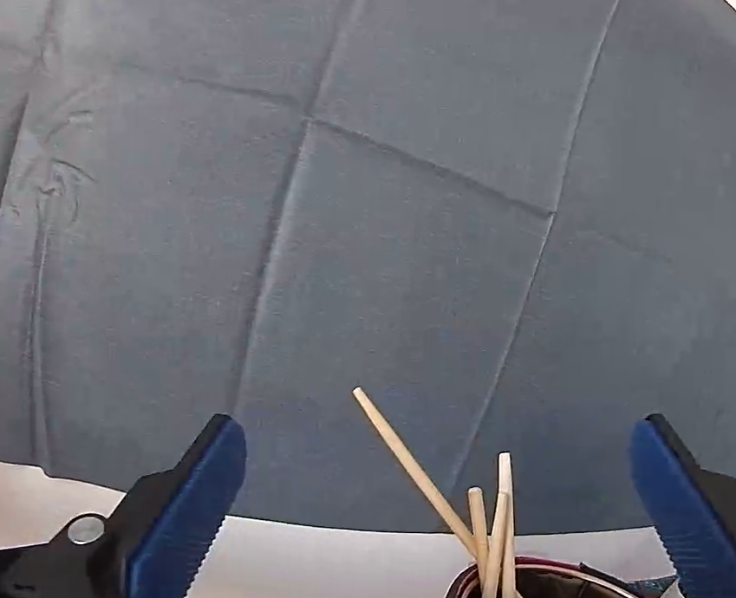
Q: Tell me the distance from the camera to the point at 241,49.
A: 0.317 m.
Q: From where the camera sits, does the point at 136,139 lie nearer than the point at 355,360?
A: Yes.
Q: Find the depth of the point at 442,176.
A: 0.374 m.
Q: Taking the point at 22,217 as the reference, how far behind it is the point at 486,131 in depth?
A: 0.070 m.
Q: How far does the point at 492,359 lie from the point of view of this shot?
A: 0.423 m.
